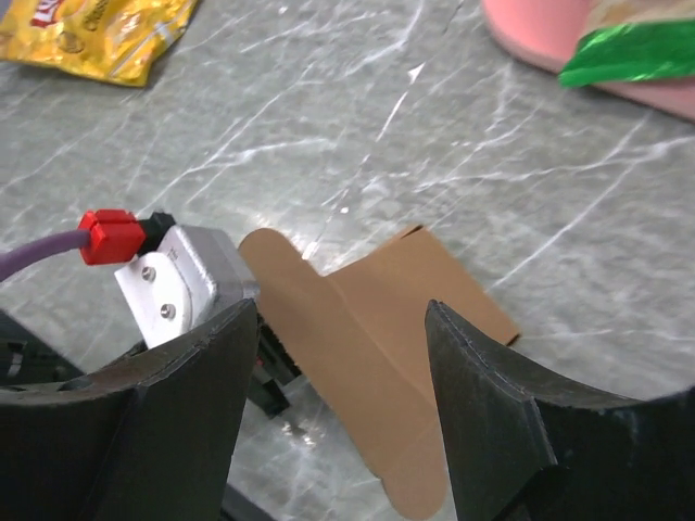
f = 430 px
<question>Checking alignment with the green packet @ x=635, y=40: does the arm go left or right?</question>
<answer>right</answer>
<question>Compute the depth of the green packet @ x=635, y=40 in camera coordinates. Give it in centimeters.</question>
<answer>32.7</answer>
